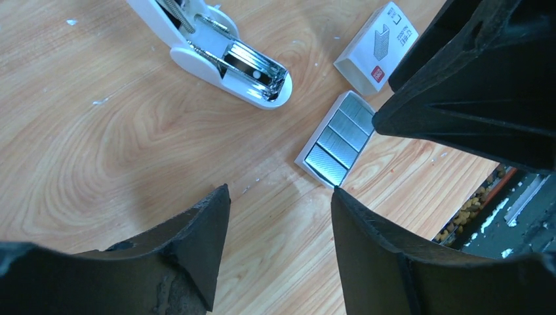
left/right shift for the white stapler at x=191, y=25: 41 millimetres to the left.
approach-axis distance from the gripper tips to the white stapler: 49 millimetres.
